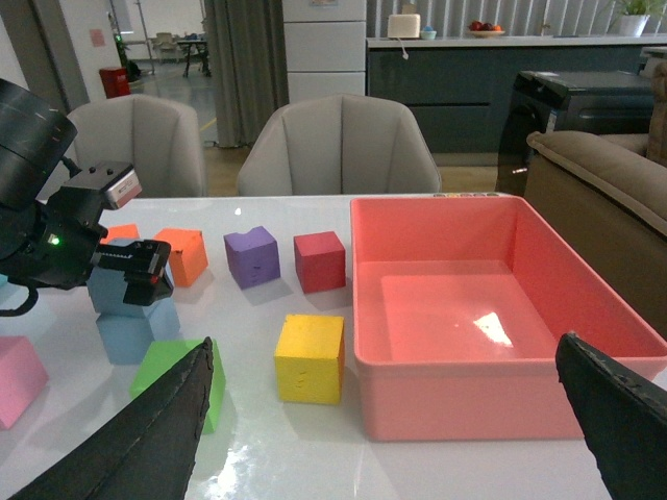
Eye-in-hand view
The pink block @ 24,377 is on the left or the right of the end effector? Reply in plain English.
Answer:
Horizontally, the pink block @ 24,377 is offset from the gripper to the left.
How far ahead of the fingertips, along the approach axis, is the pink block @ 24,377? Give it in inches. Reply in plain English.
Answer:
The approach-axis offset between the TCP and the pink block @ 24,377 is 8.4 inches.
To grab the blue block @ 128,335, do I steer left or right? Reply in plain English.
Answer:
Relative to my fingers, the blue block @ 128,335 is on my left.
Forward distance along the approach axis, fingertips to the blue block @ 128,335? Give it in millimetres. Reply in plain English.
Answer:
Moving straight along its axis, the tool tip reaches the level of the blue block @ 128,335 after 258 millimetres.
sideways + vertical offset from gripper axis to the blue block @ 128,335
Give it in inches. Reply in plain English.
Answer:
Aligning the claw with the blue block @ 128,335 in gripper coordinates takes 8.9 inches to the left and 8.8 inches down.
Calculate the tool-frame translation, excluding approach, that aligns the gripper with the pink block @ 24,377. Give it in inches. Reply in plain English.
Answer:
The in-plane displacement from the gripper axis to the pink block @ 24,377 amounts to 12.3 inches to the left and 9.3 inches down.
